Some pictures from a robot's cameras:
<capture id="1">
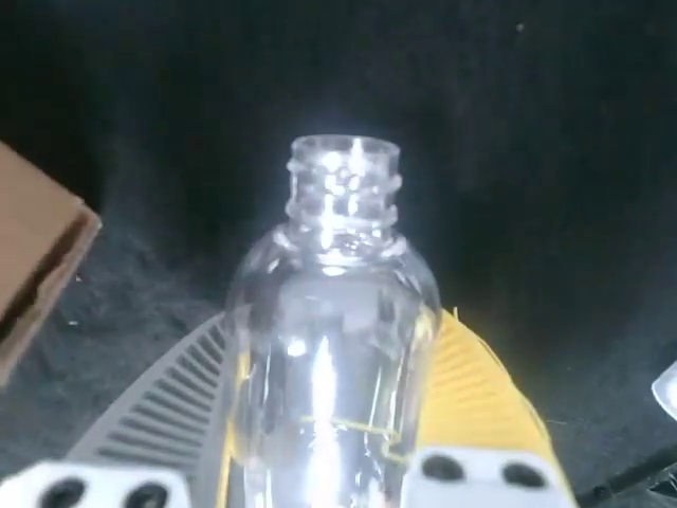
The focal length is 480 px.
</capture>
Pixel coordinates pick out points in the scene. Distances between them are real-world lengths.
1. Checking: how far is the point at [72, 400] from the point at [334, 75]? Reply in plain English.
About 0.115 m, straight-line.
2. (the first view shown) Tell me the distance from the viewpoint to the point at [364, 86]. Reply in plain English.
The depth is 0.097 m.
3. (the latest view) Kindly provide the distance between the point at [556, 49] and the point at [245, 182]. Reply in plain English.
Around 0.069 m, point to point.
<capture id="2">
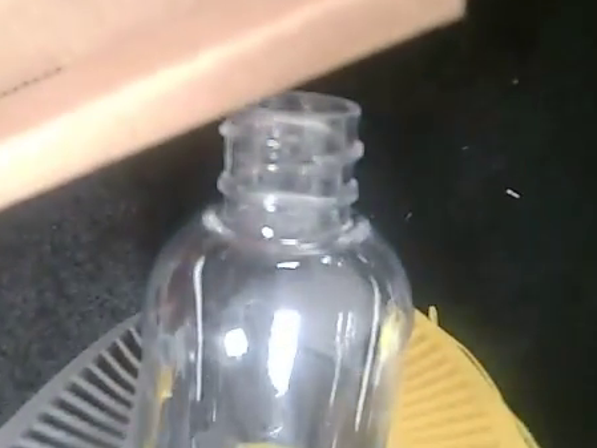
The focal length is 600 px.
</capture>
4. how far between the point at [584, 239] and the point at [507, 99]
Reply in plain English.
Straight line: 0.036 m.
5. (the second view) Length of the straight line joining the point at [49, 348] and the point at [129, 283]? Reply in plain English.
I get 0.026 m.
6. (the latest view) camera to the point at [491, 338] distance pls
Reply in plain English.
0.138 m or so.
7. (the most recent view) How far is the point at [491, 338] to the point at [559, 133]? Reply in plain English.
Approximately 0.047 m.
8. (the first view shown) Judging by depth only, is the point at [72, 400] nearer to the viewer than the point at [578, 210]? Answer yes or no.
No.
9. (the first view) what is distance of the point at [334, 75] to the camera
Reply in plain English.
Looks like 0.096 m.
